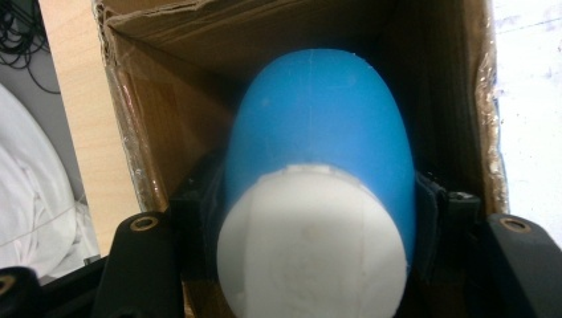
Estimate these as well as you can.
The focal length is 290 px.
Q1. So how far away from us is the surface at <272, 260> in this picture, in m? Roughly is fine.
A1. 0.06

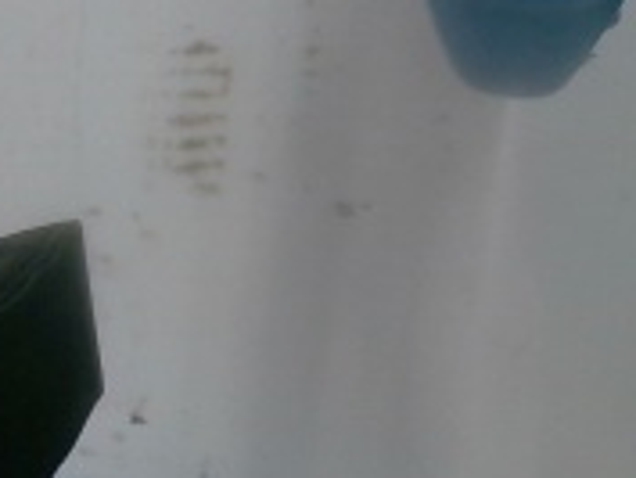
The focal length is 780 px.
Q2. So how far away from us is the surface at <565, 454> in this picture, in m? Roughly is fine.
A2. 0.34

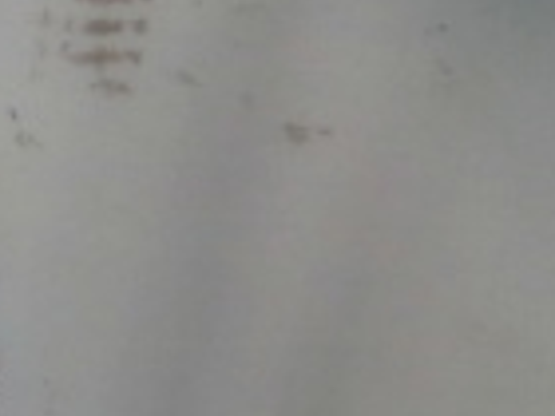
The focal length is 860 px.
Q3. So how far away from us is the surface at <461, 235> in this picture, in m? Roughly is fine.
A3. 0.29

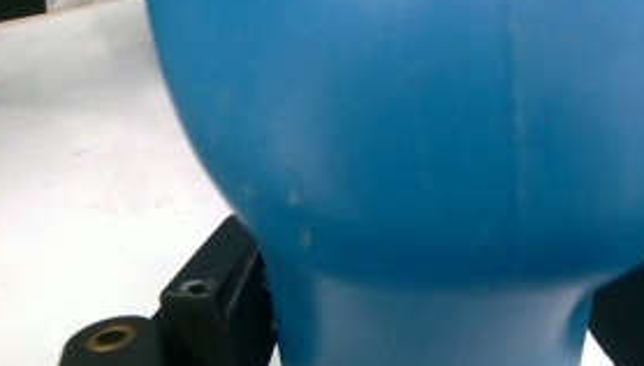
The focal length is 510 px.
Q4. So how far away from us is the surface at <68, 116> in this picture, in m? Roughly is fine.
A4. 0.36

